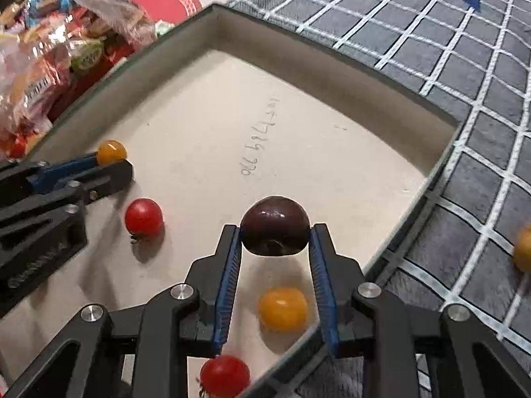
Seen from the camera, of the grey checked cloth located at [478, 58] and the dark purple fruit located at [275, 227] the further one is the grey checked cloth.
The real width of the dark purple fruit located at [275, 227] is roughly 1 inch.
